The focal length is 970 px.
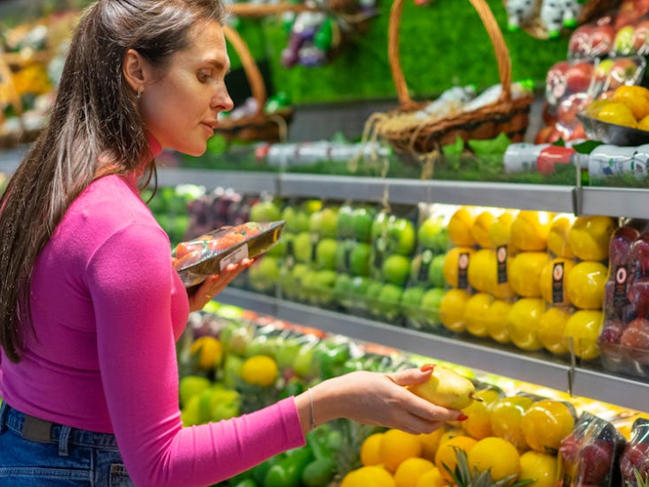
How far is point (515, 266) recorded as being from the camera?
2.38 meters

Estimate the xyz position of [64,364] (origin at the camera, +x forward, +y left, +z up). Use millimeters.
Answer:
(1499, 395, -184)

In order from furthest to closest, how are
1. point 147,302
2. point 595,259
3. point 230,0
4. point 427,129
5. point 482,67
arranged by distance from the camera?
point 230,0, point 482,67, point 427,129, point 595,259, point 147,302

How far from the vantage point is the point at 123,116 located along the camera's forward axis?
150 cm

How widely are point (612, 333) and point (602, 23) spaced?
3.41 ft

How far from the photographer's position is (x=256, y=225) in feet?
6.92

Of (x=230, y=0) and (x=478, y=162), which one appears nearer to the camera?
(x=478, y=162)

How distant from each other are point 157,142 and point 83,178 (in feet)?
0.50

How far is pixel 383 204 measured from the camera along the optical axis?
3.09m

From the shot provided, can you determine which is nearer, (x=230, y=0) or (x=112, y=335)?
(x=112, y=335)

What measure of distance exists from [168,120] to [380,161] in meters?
1.40

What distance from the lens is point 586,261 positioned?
2.20 m

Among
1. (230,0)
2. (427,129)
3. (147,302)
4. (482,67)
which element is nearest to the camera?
(147,302)

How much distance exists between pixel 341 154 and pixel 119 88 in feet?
5.21

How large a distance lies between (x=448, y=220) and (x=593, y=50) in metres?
0.62

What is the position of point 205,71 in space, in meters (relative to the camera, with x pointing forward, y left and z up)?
(1.50, 0.18, 0.26)

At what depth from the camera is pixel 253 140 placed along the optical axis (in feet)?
12.7

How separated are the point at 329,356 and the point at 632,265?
44.8 inches

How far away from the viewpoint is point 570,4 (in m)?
2.74

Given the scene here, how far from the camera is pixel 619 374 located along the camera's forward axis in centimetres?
194

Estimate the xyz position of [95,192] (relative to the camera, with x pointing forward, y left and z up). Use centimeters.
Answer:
(145, 34, 8)

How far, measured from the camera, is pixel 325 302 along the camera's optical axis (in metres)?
3.03

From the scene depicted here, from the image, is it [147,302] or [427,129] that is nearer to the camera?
[147,302]
